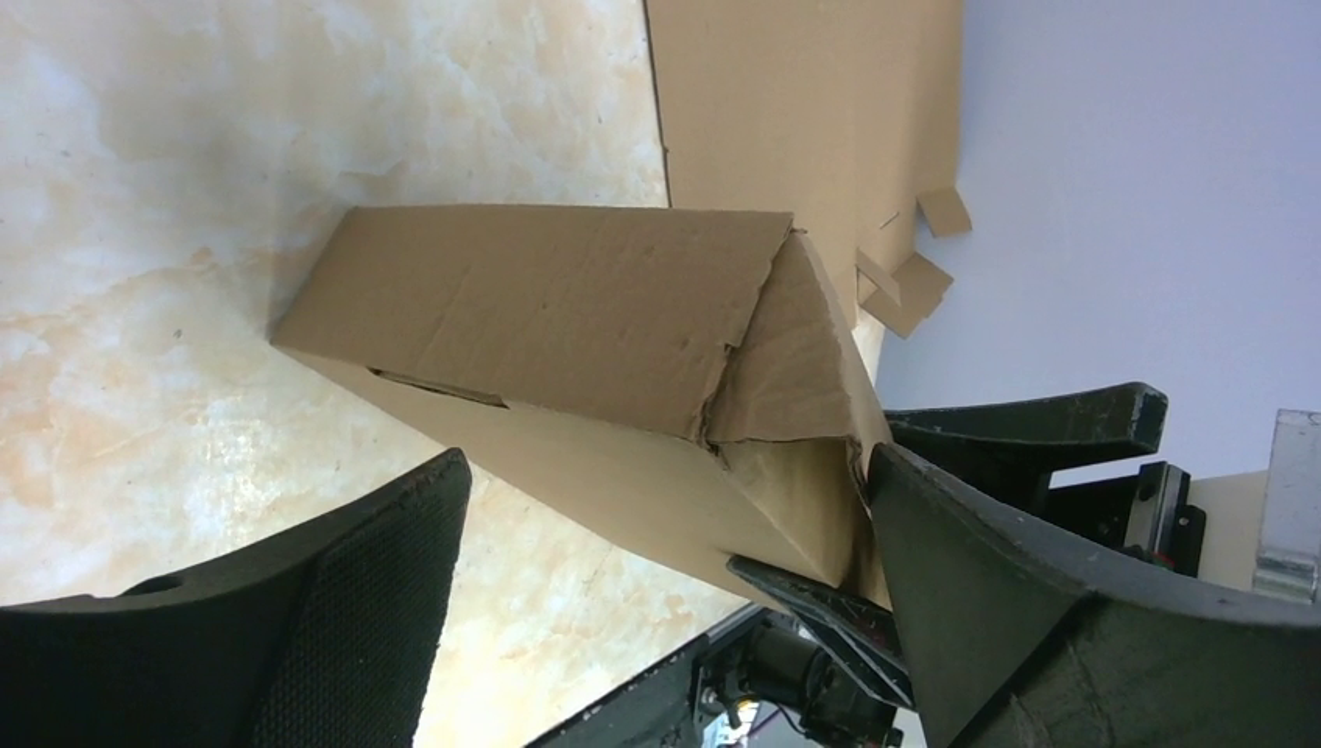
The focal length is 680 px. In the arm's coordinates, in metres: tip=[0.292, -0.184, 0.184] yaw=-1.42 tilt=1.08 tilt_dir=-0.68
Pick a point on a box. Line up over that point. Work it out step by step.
Box: pixel (603, 343)
Spot straight below the gripper: (619, 448)
Offset right in the image ≈ 0.006 m (measured parallel to the ground, though from here the point appears left of the landing spot)
Offset up in the image ≈ 0.022 m
Image right, in the arm's axes = (cos(yaw), sin(yaw)) = (cos(-1.42), sin(-1.42)) = (0.150, -0.989)
Image up, in the arm's axes = (-sin(yaw), cos(yaw)) = (0.989, 0.150)
Move = offset right × image right + offset up × image up = 0.006 × (0.150, -0.989) + 0.022 × (0.989, 0.150) = (0.023, -0.003) m
Goal = tip + move = (0.292, -0.184) + (0.023, -0.003) = (0.315, -0.187) m
Distance to move = √(0.023² + (-0.003)²) = 0.023 m
Already lined up (within 0.02 m)? 0.023 ≥ 0.02, so no
